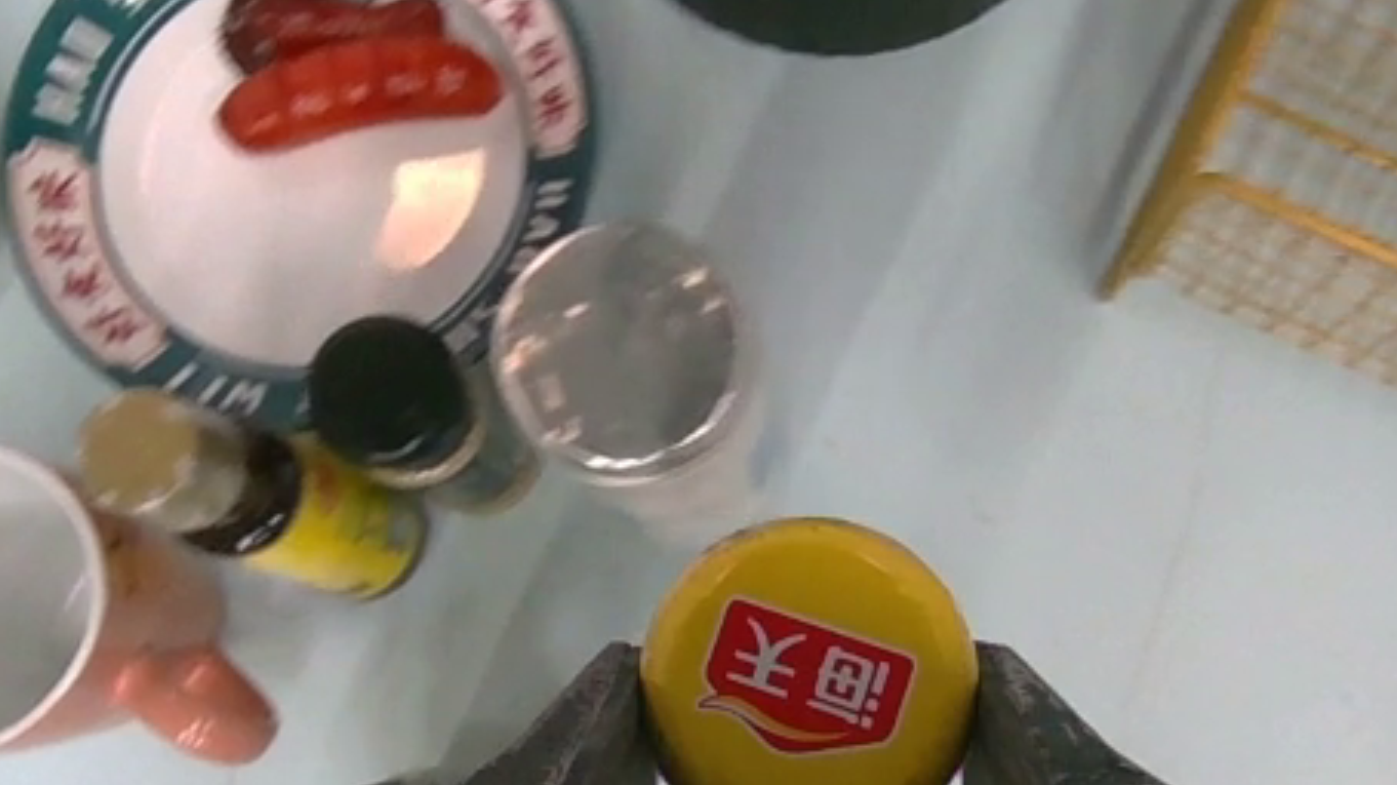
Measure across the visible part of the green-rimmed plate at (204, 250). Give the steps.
True size ≈ 19.7 cm
Opposite edges: (20, 248), (575, 28)
Size in pixels = √((575 − 20)² + (248 − 28)²) = 597 px
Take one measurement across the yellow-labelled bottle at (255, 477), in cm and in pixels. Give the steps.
True size ≈ 3.1 cm
Opposite edges: (230, 555), (270, 436)
Size in pixels = √((270 − 230)² + (555 − 436)²) = 126 px
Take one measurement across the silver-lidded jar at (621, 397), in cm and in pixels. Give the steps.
True size ≈ 5.4 cm
Opposite edges: (535, 441), (752, 333)
Size in pixels = √((752 − 535)² + (441 − 333)²) = 242 px
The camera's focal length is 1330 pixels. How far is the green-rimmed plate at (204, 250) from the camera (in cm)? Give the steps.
Distance from the camera = focal length × true size ÷ size in pixels = 1330 × 19.7 ÷ 597 = 43.9 cm
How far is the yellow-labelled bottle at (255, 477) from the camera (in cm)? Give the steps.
Distance from the camera = focal length × true size ÷ size in pixels = 1330 × 3.1 ÷ 126 = 32.7 cm
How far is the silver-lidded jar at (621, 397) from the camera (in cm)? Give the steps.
Distance from the camera = focal length × true size ÷ size in pixels = 1330 × 5.4 ÷ 242 = 29.7 cm
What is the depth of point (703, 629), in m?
0.126
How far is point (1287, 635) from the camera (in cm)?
43.2
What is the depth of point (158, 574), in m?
0.369
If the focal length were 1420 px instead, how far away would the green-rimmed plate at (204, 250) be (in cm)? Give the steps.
Distance from the camera = focal length × true size ÷ size in pixels = 1420 × 19.7 ÷ 597 = 46.9 cm
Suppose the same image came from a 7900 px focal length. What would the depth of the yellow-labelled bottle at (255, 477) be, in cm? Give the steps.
Distance from the camera = focal length × true size ÷ size in pixels = 7900 × 3.1 ÷ 126 = 194.4 cm
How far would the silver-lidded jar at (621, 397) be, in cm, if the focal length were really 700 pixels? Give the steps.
Distance from the camera = focal length × true size ÷ size in pixels = 700 × 5.4 ÷ 242 = 15.6 cm
